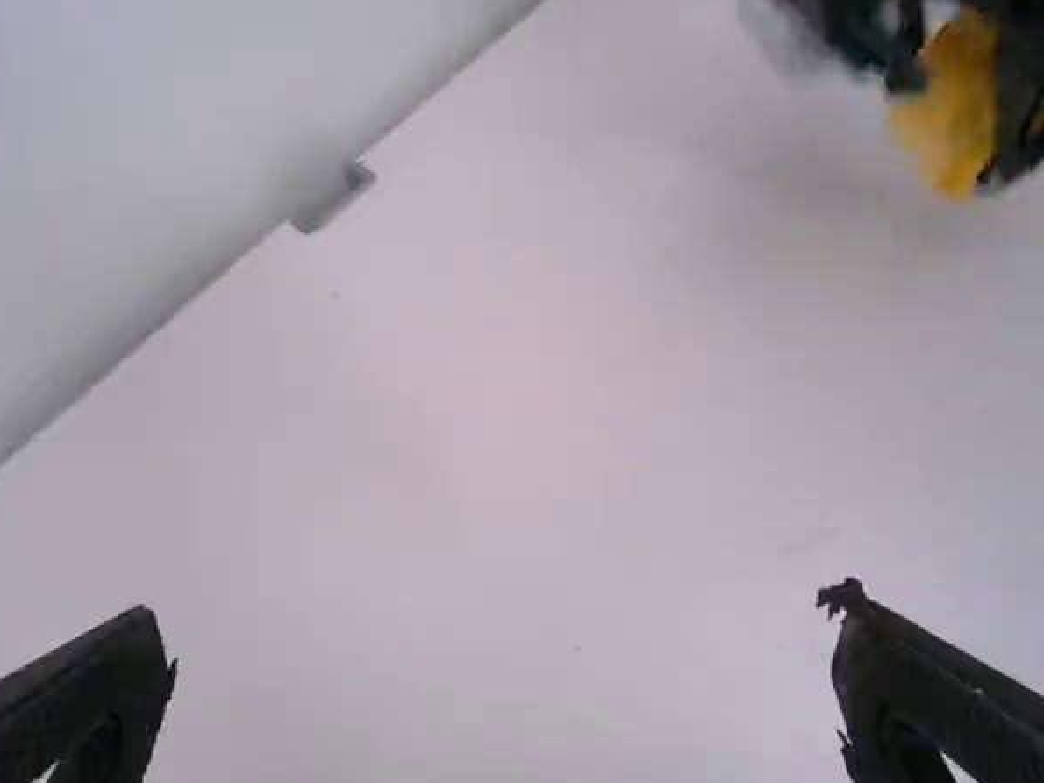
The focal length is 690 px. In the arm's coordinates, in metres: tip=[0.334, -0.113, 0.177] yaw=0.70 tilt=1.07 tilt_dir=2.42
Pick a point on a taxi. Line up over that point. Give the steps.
Taxi: at (948, 106)
Where the gripper would land: (646, 775)
Gap right in the image ≈ 0.161 m
Gap up in the image ≈ 0.227 m
Image right, in the arm's axes = (cos(yaw), sin(yaw)) = (cos(0.70), sin(0.70)) = (0.765, 0.644)
Image up, in the arm's axes = (-sin(yaw), cos(yaw)) = (-0.644, 0.765)
Move = gap right × image right + gap up × image up = 0.161 × (0.765, 0.644) + 0.227 × (-0.644, 0.765) = (-0.023, 0.277) m
Target = tip + move = (0.334, -0.113) + (-0.023, 0.277) = (0.311, 0.164) m
Length of the move = √((-0.023)² + 0.277²) = 0.278 m
Lined up to begin with (within 0.02 m)? 0.278 ≥ 0.02, so no
